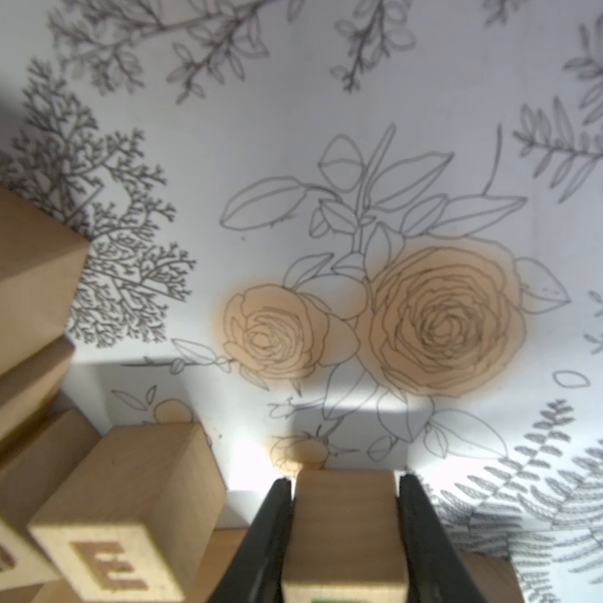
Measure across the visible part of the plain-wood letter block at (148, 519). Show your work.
Actual size ≈ 4.1 cm
Edge pixels: (82, 461), (199, 564)
Size in the image = √((199 - 82)² + (564 - 461)²) = 156 px
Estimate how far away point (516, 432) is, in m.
0.093
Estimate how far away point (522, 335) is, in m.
0.081
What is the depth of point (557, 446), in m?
0.093
